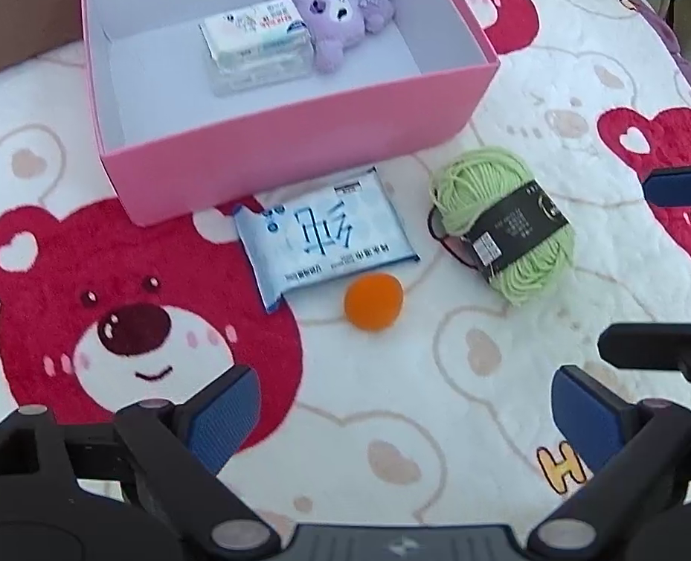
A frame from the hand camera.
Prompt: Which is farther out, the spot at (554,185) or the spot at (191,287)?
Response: spot at (554,185)

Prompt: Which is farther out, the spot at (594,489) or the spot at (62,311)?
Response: spot at (62,311)

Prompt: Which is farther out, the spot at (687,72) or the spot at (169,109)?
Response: spot at (687,72)

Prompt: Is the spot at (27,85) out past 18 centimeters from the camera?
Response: Yep.

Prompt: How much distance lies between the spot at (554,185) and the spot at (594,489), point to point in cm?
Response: 44.9

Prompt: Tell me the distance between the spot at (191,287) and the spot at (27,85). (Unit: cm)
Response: 26.0

